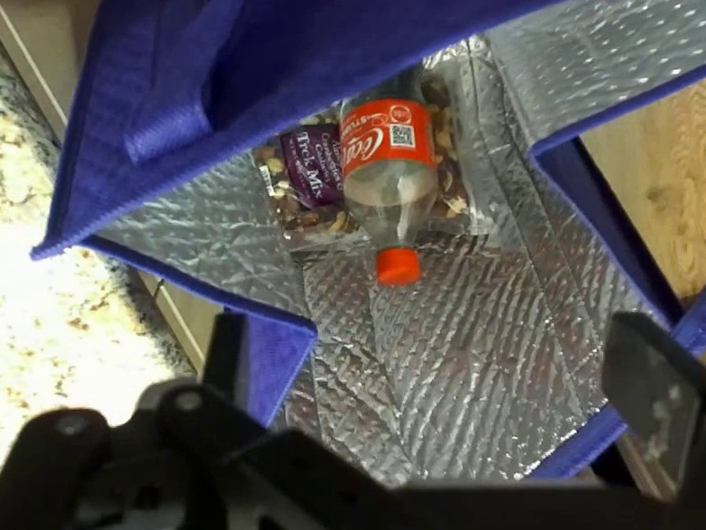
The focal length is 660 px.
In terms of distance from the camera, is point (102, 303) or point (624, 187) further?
point (624, 187)

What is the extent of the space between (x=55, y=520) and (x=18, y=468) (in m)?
0.014

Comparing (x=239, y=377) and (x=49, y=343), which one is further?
(x=49, y=343)

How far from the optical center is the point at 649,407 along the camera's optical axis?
0.144 m

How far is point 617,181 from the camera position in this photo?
1.431 metres

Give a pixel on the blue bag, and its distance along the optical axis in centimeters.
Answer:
[447, 354], 48.3 centimeters

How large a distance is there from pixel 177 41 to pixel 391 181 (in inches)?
9.07

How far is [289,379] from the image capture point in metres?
0.323

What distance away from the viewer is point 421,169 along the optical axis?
0.487m

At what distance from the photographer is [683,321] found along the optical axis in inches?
11.76

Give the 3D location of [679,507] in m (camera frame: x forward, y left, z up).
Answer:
(0.084, -0.040, -0.030)

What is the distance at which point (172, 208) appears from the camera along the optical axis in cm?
27.5

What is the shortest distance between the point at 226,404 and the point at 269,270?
20.1cm

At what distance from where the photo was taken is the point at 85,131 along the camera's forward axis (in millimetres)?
290

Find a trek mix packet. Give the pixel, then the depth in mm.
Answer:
(312, 168), 574 mm

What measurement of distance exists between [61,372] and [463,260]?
1.083 feet

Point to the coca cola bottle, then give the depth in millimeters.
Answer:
[392,154], 485 millimeters

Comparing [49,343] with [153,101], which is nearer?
[153,101]

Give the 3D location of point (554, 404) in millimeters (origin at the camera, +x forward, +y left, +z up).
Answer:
(394, -116, -82)

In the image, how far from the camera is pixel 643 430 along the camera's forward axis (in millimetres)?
147
